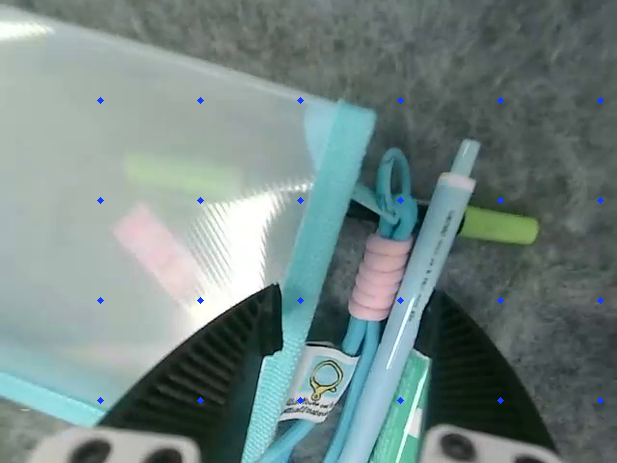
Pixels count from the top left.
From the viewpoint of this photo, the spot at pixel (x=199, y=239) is 16.5 centimetres away.
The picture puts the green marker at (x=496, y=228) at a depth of 15.0 centimetres.
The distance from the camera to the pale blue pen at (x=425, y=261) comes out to 14.4 centimetres.
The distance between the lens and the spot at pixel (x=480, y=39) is 14.3 centimetres.
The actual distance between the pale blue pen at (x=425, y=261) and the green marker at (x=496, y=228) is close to 2.9 centimetres.
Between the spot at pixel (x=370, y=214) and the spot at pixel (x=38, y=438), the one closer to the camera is the spot at pixel (x=370, y=214).
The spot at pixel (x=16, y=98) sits 16.0 centimetres from the camera.
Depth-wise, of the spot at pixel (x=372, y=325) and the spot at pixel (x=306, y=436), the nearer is the spot at pixel (x=372, y=325).
